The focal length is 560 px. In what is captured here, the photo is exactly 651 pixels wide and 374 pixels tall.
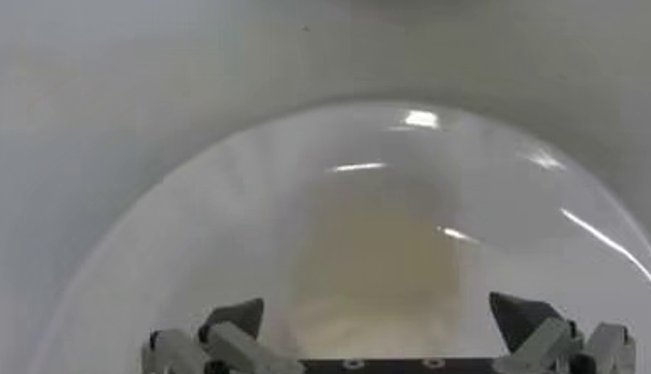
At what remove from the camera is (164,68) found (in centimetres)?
26.2

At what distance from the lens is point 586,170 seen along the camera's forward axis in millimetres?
276

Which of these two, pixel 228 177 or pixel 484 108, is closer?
pixel 228 177

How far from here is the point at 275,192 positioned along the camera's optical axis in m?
0.250

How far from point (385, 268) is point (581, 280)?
9.7 cm

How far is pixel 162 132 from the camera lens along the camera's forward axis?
0.857ft

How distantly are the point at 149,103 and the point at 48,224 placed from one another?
71mm

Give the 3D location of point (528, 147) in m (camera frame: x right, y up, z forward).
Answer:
(0.094, 0.018, 0.252)

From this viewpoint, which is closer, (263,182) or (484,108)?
(263,182)

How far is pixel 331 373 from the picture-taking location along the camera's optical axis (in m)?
0.161

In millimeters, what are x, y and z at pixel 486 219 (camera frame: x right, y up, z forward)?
(77, -16, 262)

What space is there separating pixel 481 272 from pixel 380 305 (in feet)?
0.169

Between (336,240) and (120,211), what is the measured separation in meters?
0.099

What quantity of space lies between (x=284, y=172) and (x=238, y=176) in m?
0.020

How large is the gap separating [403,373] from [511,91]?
169 mm

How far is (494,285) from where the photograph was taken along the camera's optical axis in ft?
0.867

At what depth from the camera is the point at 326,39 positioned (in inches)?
10.56

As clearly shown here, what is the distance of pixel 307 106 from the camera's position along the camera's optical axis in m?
0.267

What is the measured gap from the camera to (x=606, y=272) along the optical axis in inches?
10.34

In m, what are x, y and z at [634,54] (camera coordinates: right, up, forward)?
(0.162, 0.069, 0.280)
